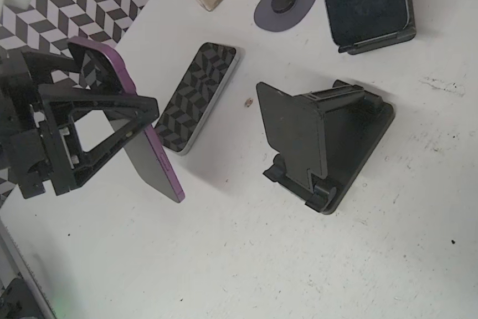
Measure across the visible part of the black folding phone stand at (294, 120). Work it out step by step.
Actual size ~ 11.6 cm
Endpoints: (257, 96), (364, 164)
Size in pixels = sqrt((364 - 257)**2 + (164 - 96)**2) = 127 px
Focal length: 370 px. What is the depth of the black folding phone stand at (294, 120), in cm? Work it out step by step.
Distance from the camera = focal length * actual size / size in pixels = 370 * 11.6 / 127 = 33.8 cm
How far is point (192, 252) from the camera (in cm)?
38.7
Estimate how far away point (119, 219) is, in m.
0.46
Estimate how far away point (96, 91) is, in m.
0.25
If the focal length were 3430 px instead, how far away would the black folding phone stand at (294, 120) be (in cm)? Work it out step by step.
Distance from the camera = focal length * actual size / size in pixels = 3430 * 11.6 / 127 = 313.3 cm
